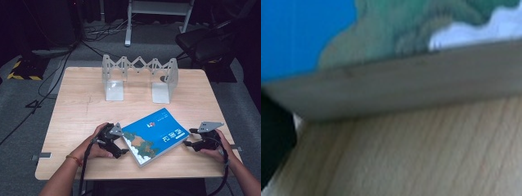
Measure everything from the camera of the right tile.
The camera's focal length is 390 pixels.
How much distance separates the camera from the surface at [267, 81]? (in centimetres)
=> Depth: 7.6 centimetres.
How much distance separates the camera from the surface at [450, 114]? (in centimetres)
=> Depth: 9.7 centimetres.
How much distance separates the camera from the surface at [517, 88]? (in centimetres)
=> Depth: 9.3 centimetres.
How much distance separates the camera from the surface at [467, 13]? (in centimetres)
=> Depth: 7.7 centimetres.
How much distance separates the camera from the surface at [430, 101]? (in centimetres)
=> Depth: 9.6 centimetres.
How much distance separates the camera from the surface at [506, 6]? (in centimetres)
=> Depth: 7.6 centimetres.
